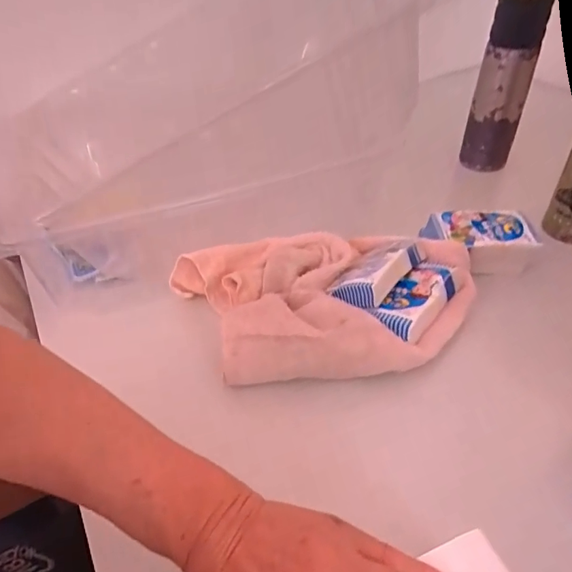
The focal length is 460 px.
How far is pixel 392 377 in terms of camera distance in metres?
0.442

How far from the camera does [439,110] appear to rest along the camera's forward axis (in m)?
0.537

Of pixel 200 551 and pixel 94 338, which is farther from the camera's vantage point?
pixel 94 338

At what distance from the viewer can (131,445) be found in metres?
0.263

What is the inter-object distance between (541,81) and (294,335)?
52.7 centimetres

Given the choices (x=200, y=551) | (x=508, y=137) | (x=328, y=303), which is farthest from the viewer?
(x=508, y=137)

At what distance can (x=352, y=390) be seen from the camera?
1.467 feet

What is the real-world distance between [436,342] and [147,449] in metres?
0.284

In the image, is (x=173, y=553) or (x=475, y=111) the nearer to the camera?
(x=173, y=553)

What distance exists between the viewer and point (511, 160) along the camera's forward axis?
719 millimetres

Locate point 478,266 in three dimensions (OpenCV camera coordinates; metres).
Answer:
(0.213, -0.021, 0.524)

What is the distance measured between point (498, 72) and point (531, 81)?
0.057 m

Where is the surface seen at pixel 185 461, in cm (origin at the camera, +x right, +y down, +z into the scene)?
(-6.0, 10.6, 27.1)

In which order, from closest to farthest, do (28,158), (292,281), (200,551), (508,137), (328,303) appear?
(200,551) < (328,303) < (292,281) < (28,158) < (508,137)

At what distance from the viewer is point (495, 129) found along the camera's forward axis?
65.8 cm

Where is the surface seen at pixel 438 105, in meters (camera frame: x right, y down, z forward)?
(0.169, -0.201, 0.530)

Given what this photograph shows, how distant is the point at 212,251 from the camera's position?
49.1cm

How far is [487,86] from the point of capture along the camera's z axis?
2.079 ft

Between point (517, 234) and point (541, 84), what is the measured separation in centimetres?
27.6

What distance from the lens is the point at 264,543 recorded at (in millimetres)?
240

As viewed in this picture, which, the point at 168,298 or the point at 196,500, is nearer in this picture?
the point at 196,500

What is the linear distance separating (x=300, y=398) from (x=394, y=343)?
0.112m

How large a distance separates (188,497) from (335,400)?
22.0 cm
